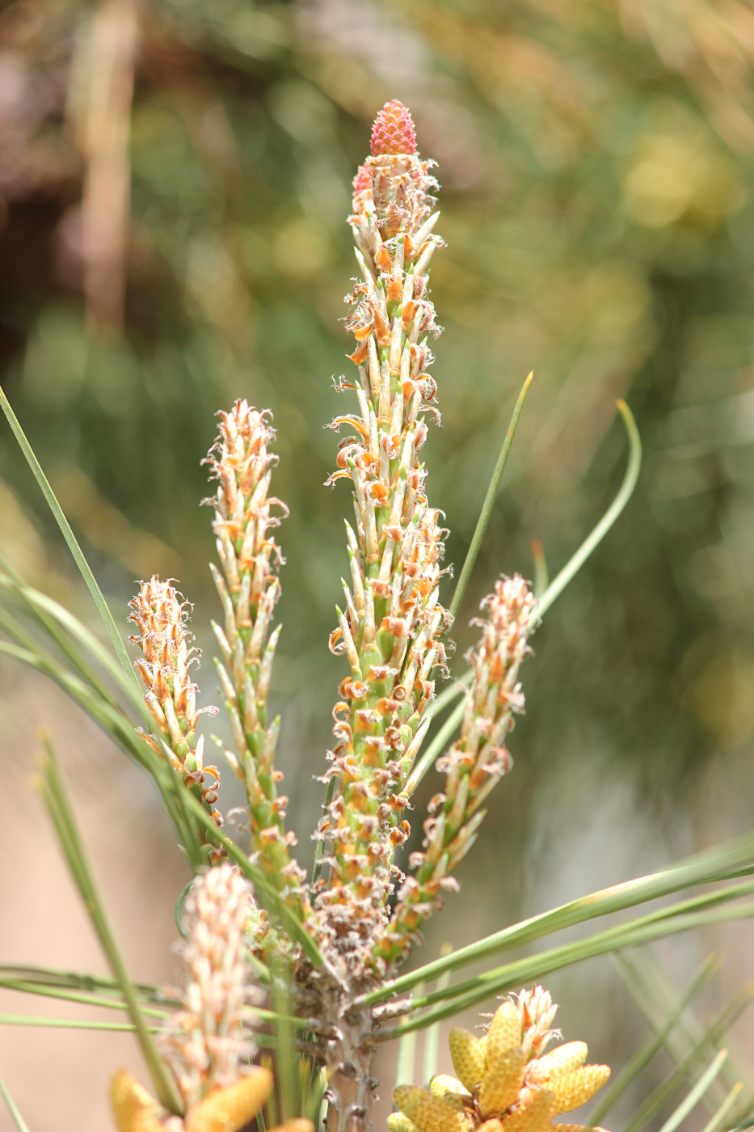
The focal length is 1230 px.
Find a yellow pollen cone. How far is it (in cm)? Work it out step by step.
Pixel: (503, 1083)
Edge pixels: (486, 1115), (519, 1049)
Size in the image = √((519 − 486)² + (1115 − 1049)²) = 74 px
True size ≈ 1.3 cm
Distance = focal length × true size / size in the image = 1230 × 1.3 / 74 = 21.6 cm
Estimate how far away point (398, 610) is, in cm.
21.7
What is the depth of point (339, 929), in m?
0.206
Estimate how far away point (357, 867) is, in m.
0.208
